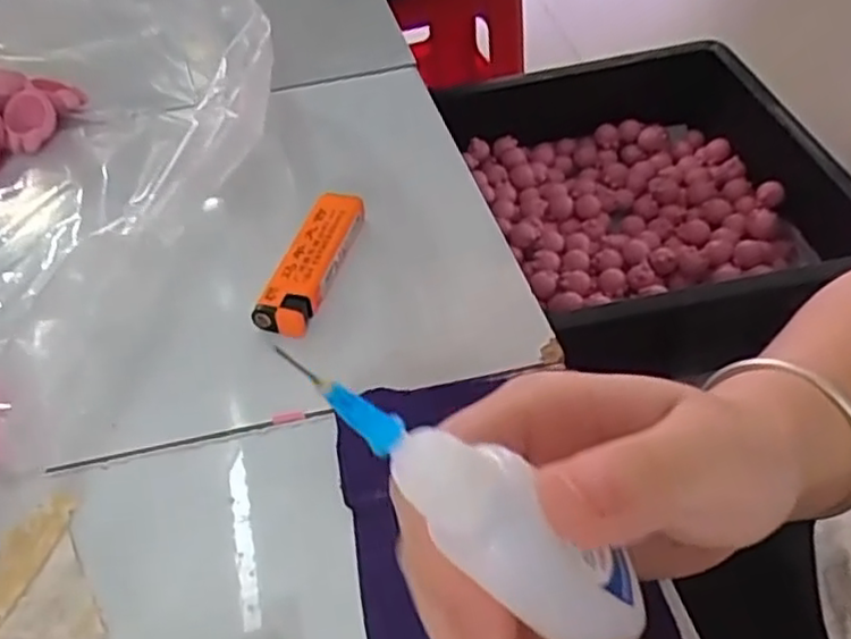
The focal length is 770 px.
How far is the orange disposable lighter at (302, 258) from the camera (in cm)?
33.6
